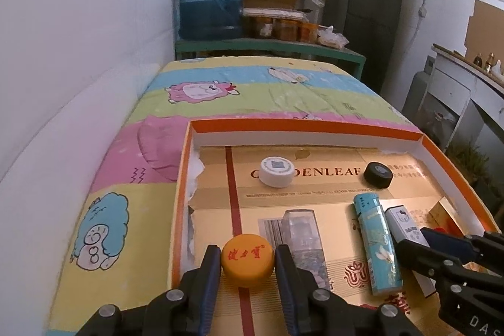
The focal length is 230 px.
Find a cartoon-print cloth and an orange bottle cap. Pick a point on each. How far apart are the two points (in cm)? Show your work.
Cartoon-print cloth: at (236, 89), depth ~ 35.0 cm
Orange bottle cap: at (247, 264), depth ~ 12.1 cm
Gap in the image plane ~ 21.0 cm
Depth gap = 35.0 - 12.1 = 22.9 cm
Total distance = sqrt(gap in the image plane**2 + depth gap**2) = sqrt(21.0**2 + 22.9**2) = 31.1 cm
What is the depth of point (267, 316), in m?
0.116
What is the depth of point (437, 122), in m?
1.048
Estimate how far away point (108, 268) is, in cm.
12.9
